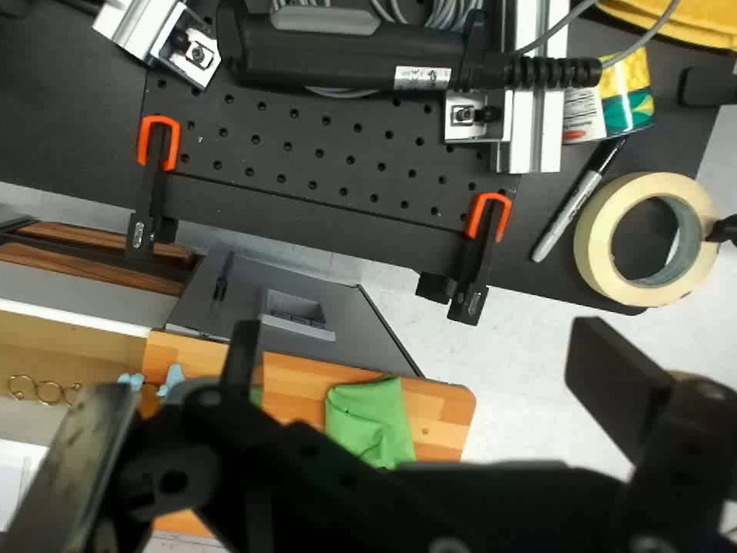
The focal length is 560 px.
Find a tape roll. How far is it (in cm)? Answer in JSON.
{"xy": [659, 289], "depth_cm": 56.4}
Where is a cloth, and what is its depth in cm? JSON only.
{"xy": [368, 428], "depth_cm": 65.8}
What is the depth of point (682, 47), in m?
0.521
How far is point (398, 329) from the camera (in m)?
1.256
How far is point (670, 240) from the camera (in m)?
0.571
